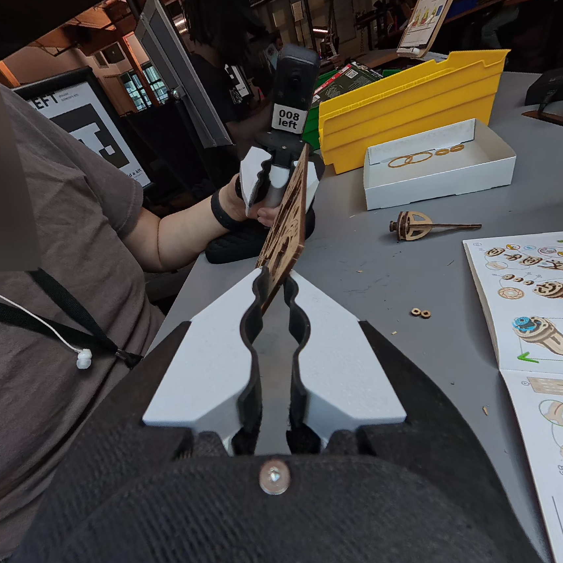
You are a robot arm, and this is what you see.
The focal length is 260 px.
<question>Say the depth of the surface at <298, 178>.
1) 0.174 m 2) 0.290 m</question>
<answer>1</answer>
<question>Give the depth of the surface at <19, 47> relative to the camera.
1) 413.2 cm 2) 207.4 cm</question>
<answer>1</answer>
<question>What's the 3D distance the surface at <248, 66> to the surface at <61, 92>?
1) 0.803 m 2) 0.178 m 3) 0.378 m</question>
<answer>1</answer>
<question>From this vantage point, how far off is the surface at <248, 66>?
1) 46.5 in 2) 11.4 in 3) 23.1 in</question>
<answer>1</answer>
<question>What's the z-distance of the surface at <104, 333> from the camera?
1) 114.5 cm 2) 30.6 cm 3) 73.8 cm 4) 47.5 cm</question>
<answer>2</answer>
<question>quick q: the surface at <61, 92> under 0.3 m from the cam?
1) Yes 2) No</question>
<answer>2</answer>
